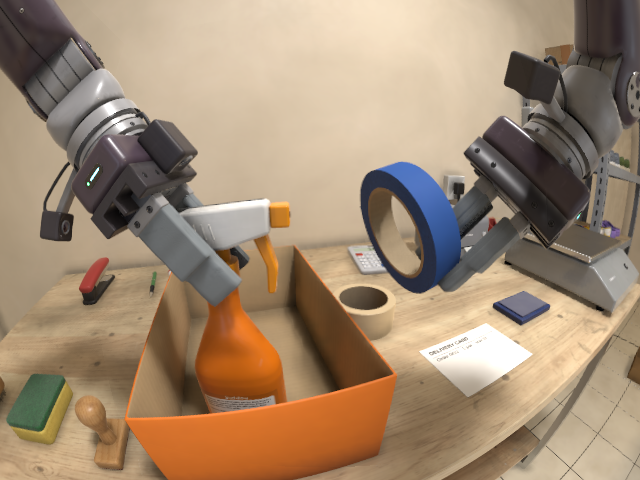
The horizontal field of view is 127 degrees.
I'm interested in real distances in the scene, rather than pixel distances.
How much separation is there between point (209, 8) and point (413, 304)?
0.831m

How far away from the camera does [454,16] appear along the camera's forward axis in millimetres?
720

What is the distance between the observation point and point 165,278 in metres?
0.603

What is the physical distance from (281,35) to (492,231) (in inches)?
27.63

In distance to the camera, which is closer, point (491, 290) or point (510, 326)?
point (510, 326)

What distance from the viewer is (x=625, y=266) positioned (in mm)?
430

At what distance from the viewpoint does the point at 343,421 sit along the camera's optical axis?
18.4 centimetres

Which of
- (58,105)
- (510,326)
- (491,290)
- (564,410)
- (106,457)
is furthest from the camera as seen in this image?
(564,410)

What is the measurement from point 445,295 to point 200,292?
47.6cm

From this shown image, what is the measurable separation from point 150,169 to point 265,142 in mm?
558

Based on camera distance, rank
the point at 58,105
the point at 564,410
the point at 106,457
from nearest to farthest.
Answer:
the point at 58,105 < the point at 106,457 < the point at 564,410

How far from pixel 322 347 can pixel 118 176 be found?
0.309 meters

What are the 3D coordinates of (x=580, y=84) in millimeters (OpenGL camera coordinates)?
(187, 112, -126)

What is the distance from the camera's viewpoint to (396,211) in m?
0.856

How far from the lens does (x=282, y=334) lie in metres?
0.416

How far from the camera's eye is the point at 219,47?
57.2 centimetres

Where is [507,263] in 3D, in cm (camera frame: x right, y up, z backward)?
(49.3, -6.2, -65.0)

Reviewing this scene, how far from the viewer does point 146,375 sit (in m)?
0.189

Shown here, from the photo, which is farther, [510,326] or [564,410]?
[564,410]

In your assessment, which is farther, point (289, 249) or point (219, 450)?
point (289, 249)

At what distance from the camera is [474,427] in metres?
0.234

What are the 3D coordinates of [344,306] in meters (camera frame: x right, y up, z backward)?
(0.035, -0.096, -0.411)

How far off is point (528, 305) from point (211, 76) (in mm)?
845
